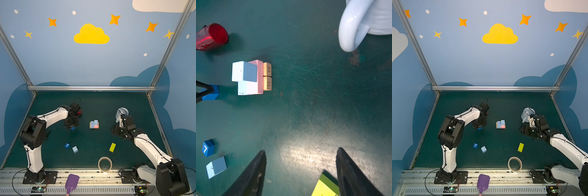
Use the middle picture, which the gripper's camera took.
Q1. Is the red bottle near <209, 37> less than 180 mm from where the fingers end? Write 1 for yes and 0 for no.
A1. 0

